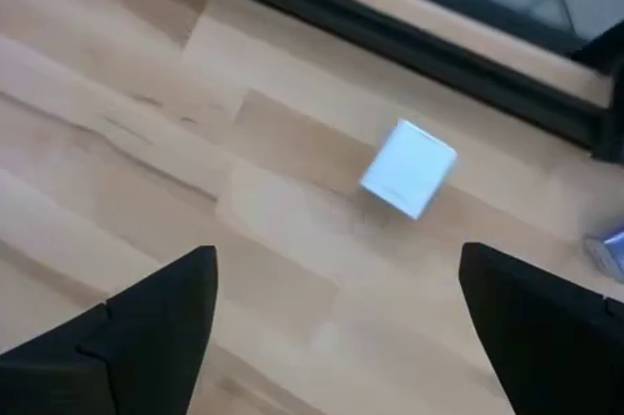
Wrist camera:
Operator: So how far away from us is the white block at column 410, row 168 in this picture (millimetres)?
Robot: 243 mm or so.
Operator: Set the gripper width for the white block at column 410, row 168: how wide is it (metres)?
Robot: 0.038 m
